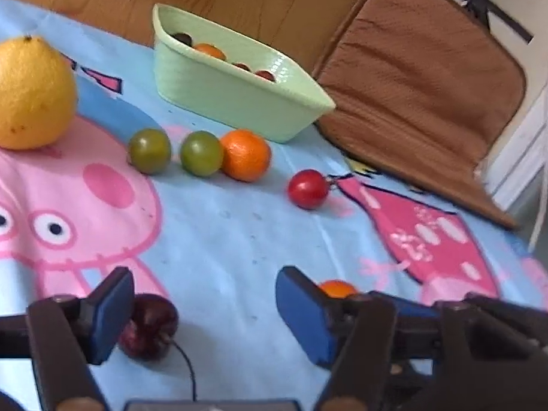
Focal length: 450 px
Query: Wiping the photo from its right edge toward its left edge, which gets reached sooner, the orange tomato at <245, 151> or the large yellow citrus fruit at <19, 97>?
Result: the orange tomato
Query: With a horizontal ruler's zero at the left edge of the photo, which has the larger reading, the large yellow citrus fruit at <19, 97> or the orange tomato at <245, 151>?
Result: the orange tomato
